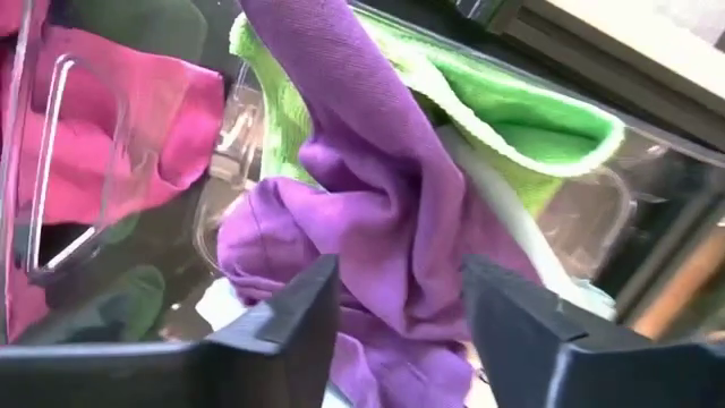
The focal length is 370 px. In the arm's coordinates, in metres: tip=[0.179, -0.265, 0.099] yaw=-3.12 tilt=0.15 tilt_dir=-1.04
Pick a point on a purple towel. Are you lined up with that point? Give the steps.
Purple towel: at (374, 227)
Where the gripper would land: (403, 244)
Error right in the image: about -0.010 m
Error up in the image: about 0.007 m
Image right, in the arm's axes = (cos(yaw), sin(yaw)) = (cos(-3.12), sin(-3.12)) = (-1.000, -0.022)
Image up, in the arm's axes = (-sin(yaw), cos(yaw)) = (0.022, -1.000)
Move = error right * image right + error up * image up = -0.010 * (-1.000, -0.022) + 0.007 * (0.022, -1.000) = (0.010, -0.007) m
Goal = tip + move = (0.179, -0.265) + (0.010, -0.007) = (0.189, -0.272) m
Length of the move = sqrt(0.010^2 + (-0.007)^2) = 0.012 m
Lined up (within 0.02 m)? 0.012 < 0.02, so yes
